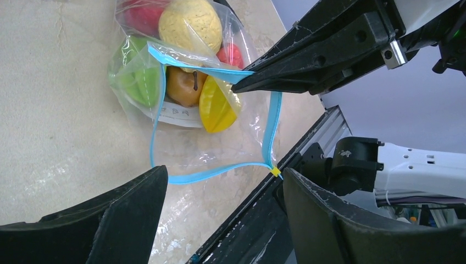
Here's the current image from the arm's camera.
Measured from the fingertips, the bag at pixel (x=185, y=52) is 9.8 cm away.
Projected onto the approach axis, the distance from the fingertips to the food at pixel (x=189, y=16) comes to 17.3 cm.
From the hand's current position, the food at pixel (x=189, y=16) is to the left.
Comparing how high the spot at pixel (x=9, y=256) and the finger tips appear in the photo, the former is lower.
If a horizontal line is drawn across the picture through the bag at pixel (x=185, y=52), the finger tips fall below it.
